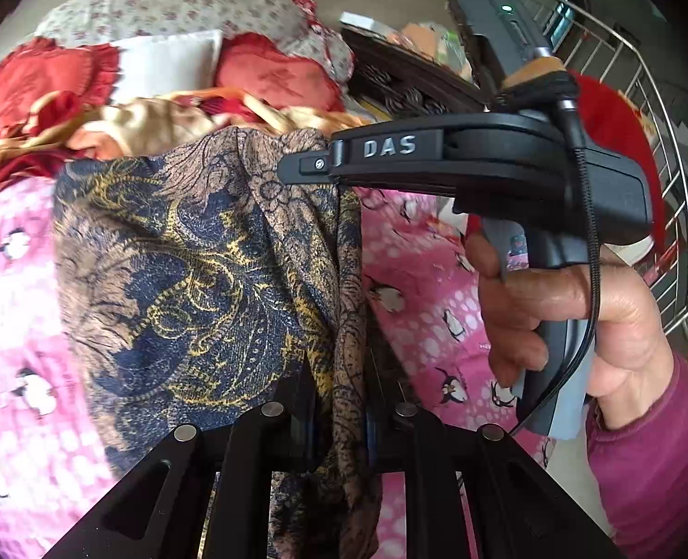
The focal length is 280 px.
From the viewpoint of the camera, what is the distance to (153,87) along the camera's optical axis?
39.7cm

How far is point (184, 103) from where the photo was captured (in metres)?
0.319

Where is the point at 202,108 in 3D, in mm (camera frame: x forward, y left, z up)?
(321, 203, 250)

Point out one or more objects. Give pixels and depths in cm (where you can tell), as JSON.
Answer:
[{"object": "pink penguin bedspread", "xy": [432, 282], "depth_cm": 36.9}, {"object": "metal rack", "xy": [663, 172]}]

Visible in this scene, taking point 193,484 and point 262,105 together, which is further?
point 262,105

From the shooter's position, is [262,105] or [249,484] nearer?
[249,484]

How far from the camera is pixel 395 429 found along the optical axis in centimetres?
7.4

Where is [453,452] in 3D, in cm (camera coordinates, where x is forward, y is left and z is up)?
(6.2, -3.0, -4.6)

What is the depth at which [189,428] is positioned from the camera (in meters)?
0.062

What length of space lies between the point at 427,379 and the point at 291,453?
25.7cm

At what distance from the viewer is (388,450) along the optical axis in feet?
0.220

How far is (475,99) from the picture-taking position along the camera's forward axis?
781 mm

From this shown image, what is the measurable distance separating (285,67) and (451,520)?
907 mm

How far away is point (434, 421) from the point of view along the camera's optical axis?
0.073 m

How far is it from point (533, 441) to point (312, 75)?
98.3cm

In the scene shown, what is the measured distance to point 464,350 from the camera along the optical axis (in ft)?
1.116

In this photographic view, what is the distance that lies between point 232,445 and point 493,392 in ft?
1.202
